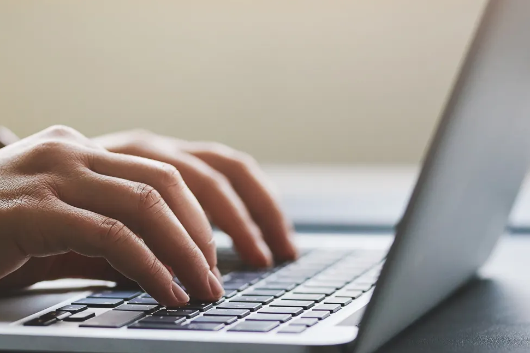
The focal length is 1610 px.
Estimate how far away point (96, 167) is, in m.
0.61
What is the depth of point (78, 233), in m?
0.58
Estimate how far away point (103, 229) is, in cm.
58.5
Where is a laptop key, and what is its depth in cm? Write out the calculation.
Position in the image: (113, 319)
Opposite edges: (81, 324), (143, 314)
Size in the image = √((143 − 81)² + (324 − 314)²) = 63 px
Real size ≈ 2.3 cm
Depth = focal length × real size ÷ size in the image = 1610 × 2.3 ÷ 63 = 58.8 cm
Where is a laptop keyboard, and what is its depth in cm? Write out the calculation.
Position in the image: (243, 300)
Opposite edges: (24, 324), (376, 277)
Size in the image = √((376 − 24)² + (324 − 277)²) = 355 px
Real size ≈ 13.6 cm
Depth = focal length × real size ÷ size in the image = 1610 × 13.6 ÷ 355 = 61.7 cm
